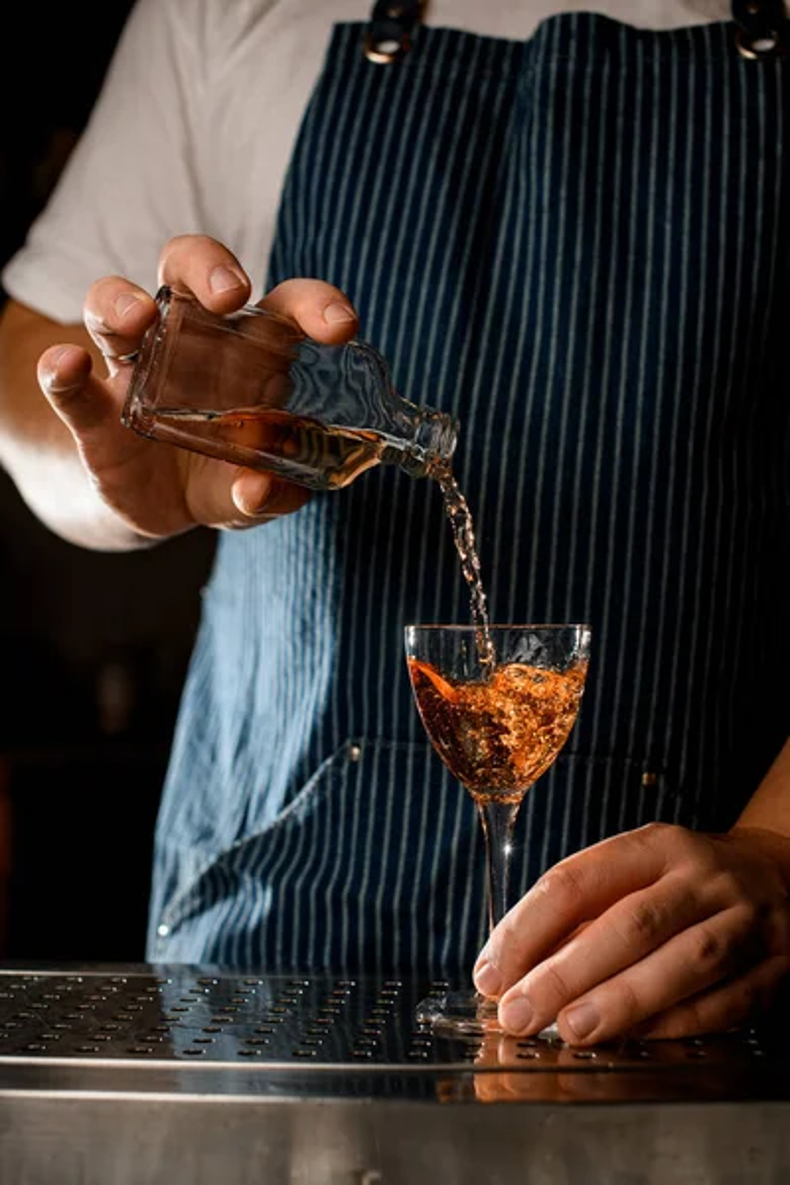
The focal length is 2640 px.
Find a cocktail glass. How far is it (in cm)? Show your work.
Location: (492, 743)
Edges: (461, 1035), (508, 629)
Size in the image = sqrt((508 - 461)^2 + (1035 - 629)^2) = 409 px
Actual size ≈ 15.6 cm
Depth = focal length * actual size / size in the image = 2640 * 15.6 / 409 = 100.7 cm
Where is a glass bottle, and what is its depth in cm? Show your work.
Location: (277, 397)
Edges: (139, 358), (451, 449)
Size in the image = sqrt((451 - 139)^2 + (449 - 358)^2) = 325 px
Actual size ≈ 12.7 cm
Depth = focal length * actual size / size in the image = 2640 * 12.7 / 325 = 103.2 cm
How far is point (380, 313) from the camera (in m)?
1.258
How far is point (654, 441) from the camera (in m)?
1.235
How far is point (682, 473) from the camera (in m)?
1.235
